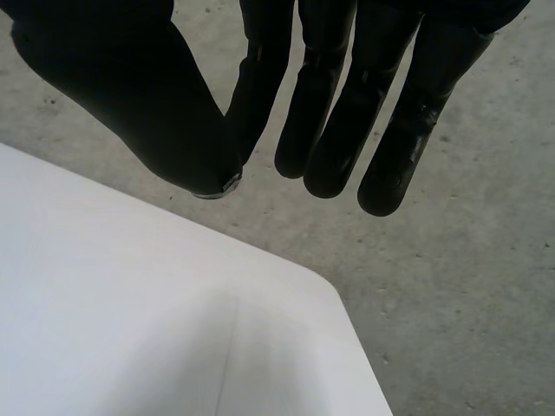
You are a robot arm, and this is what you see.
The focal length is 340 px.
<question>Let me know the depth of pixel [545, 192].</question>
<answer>Approximately 47.8 centimeters</answer>
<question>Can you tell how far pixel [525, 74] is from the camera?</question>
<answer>Approximately 44.6 centimeters</answer>
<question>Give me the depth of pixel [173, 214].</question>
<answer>Approximately 47.1 centimeters</answer>
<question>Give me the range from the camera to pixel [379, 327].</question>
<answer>Approximately 51.8 centimeters</answer>
